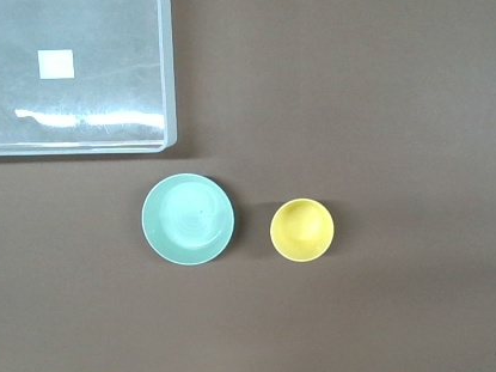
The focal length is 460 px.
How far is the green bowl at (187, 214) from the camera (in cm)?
60.7
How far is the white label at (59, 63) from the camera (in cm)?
60.5
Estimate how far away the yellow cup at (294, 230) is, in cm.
59.7
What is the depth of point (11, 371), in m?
0.674
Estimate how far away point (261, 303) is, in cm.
66.1
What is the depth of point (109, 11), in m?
0.599
